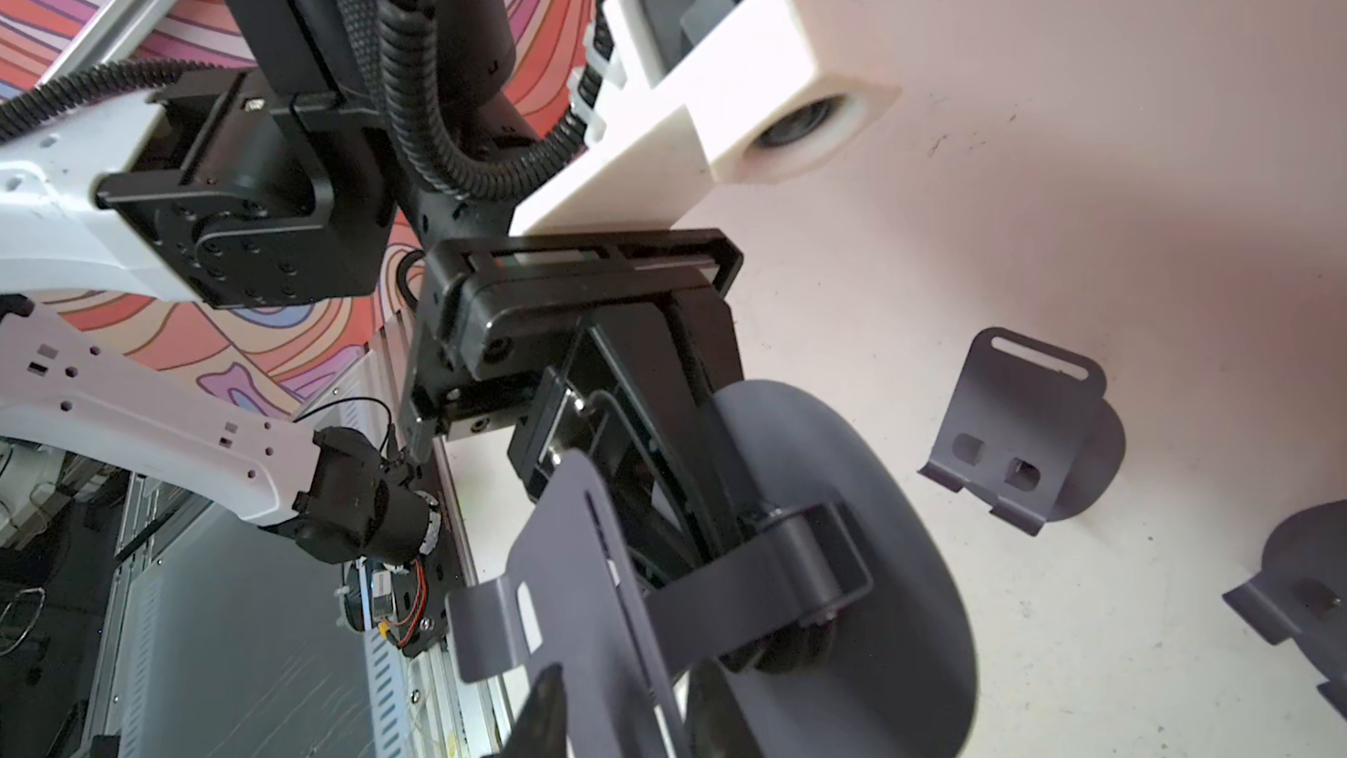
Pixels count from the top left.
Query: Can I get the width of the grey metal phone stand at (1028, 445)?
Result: 97 millimeters
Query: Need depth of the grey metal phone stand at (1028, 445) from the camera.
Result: 309 millimeters
